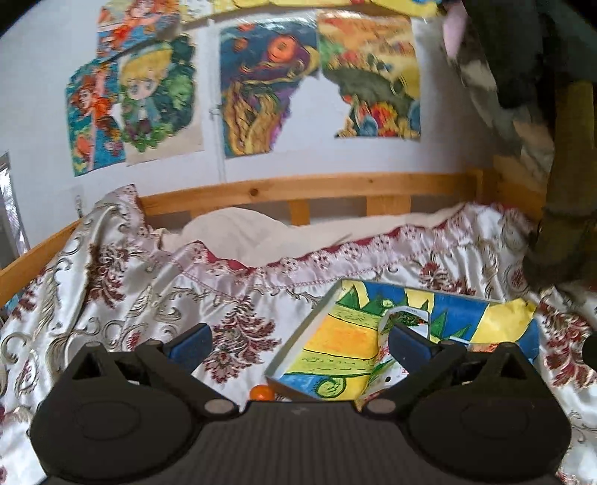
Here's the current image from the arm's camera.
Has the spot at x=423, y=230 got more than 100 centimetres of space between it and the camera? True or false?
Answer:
false
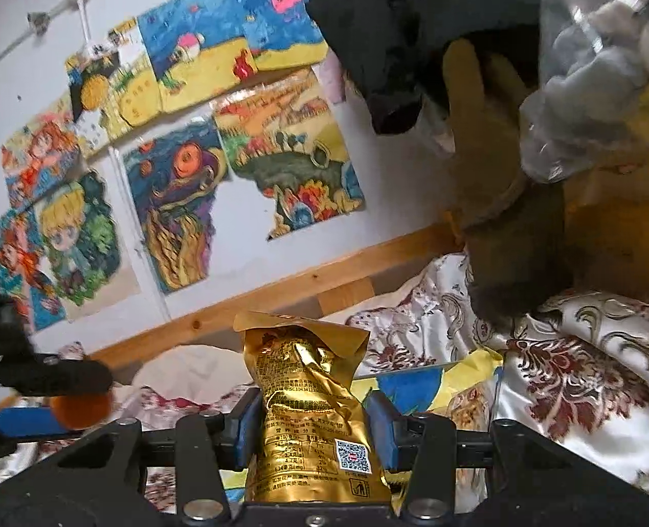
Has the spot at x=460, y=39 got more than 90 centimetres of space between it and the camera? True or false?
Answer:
false
